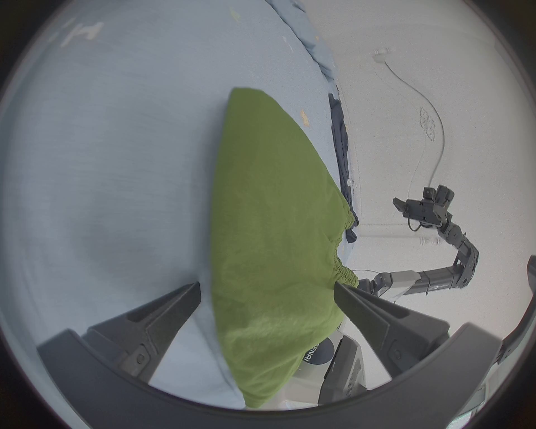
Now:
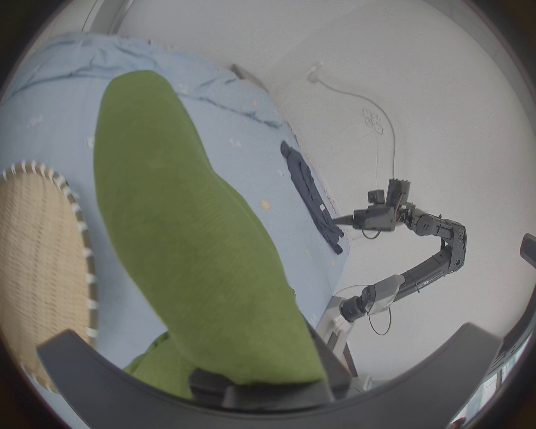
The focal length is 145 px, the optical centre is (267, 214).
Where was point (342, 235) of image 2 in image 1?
[356, 224]
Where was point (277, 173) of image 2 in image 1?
[321, 108]
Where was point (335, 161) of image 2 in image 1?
[375, 145]
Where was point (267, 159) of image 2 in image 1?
[315, 87]
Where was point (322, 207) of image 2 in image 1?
[349, 182]
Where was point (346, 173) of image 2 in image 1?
[381, 162]
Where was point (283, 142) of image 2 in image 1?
[331, 94]
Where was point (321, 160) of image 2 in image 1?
[359, 138]
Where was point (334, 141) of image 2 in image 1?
[380, 124]
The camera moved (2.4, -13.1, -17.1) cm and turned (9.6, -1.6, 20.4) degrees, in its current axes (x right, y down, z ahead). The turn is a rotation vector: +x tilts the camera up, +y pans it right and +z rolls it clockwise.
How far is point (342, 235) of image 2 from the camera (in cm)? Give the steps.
Same point in image 1: (356, 224)
Lens distortion: too large to triangulate
Depth ≈ 80.9 cm
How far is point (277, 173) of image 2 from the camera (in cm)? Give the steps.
Same point in image 1: (321, 108)
Lens distortion: too large to triangulate
Depth ≈ 59.0 cm
